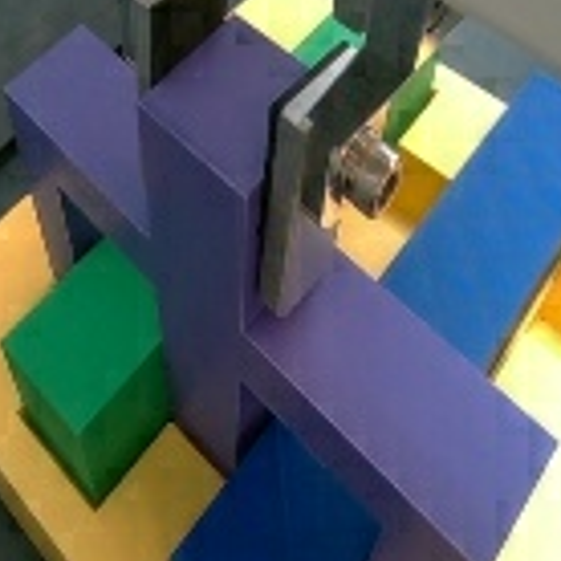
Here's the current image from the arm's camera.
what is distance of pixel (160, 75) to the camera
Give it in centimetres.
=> Somewhere near 13.6 cm.
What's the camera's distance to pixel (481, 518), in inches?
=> The camera is 5.2 in from pixel (481, 518).
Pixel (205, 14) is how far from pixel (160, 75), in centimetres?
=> Looks like 1.4 cm.
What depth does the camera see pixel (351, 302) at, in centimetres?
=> 15.5 cm, roughly.
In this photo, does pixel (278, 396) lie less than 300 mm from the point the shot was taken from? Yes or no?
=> yes
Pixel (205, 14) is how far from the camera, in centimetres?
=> 13.9 cm or so.
